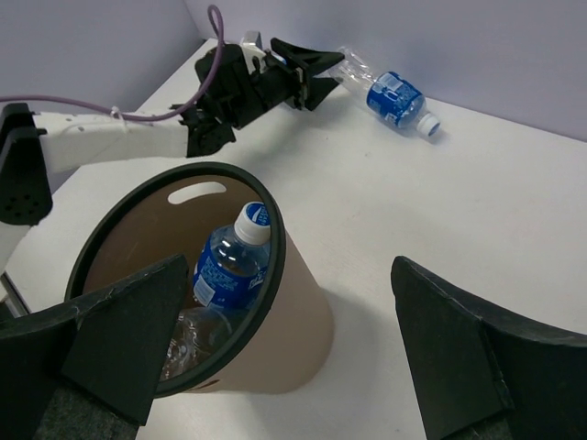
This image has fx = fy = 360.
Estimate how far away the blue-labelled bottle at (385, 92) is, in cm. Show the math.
Real size ≈ 6.5 cm
Endpoints: (373, 111), (398, 75)
Apparent size = √((398 - 373)² + (111 - 75)²) = 44 px
Depth = focal length · real size / apparent size = 360 · 6.5 / 44 = 53.2 cm
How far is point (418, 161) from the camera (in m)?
0.55
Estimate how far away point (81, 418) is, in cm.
8.1
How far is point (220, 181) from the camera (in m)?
0.33
